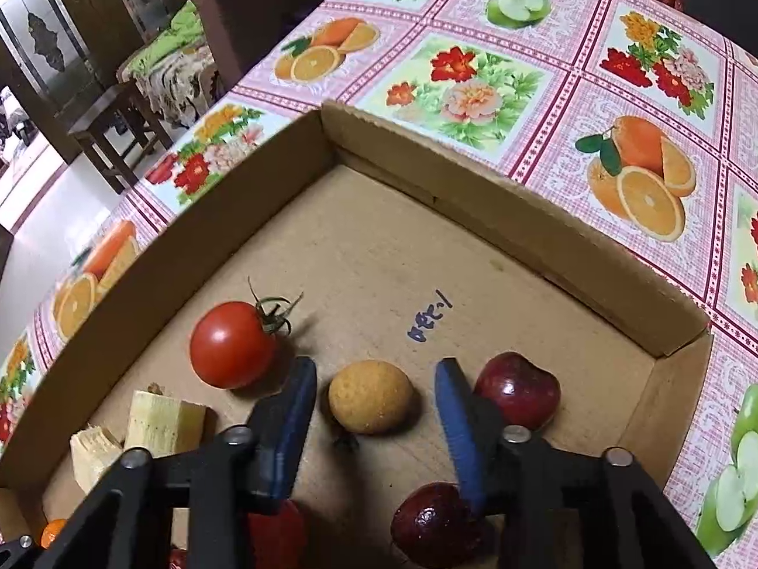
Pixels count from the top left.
Between the small yellow-brown fruit at (368, 396) and the smooth round orange at (651, 208), the one more in the foreground is the small yellow-brown fruit.
The span of the small yellow-brown fruit at (368, 396) from edge to edge is 1 inch.
